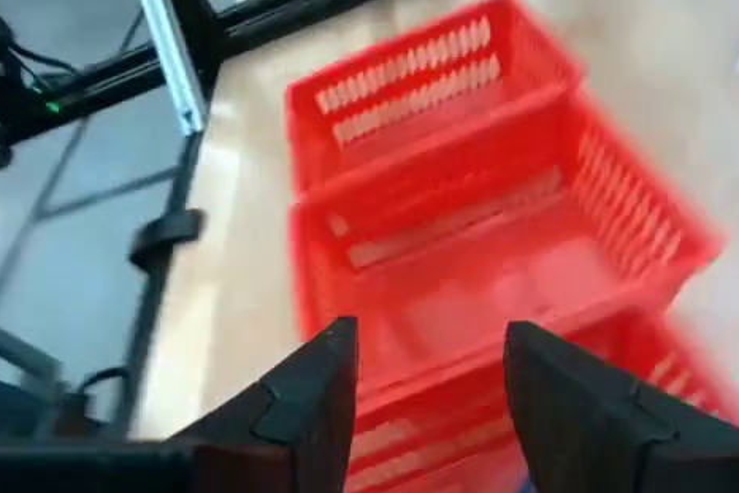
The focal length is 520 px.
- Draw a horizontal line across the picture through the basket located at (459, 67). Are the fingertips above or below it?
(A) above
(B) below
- B
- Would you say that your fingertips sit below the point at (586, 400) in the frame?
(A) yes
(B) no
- B
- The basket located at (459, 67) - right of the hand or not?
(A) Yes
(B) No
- A
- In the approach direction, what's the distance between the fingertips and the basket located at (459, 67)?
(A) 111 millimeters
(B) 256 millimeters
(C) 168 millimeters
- B
